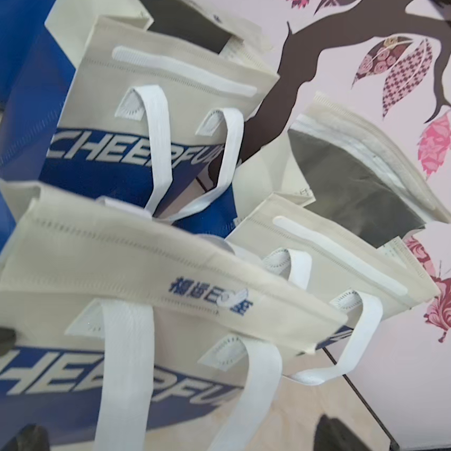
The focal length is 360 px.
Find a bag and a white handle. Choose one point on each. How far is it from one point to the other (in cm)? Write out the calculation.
Bag: at (167, 86), depth ≈ 28.9 cm
White handle: at (234, 117), depth ≈ 32.4 cm
Gap in the image plane ≈ 6.1 cm
Depth gap = 32.4 - 28.9 = 3.5 cm
Total distance = √(gap in the image plane² + depth gap²) = √(6.1² + 3.5²) = 7.0 cm
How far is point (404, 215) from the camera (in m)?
0.348
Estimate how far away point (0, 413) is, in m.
0.190
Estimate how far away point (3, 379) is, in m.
0.171
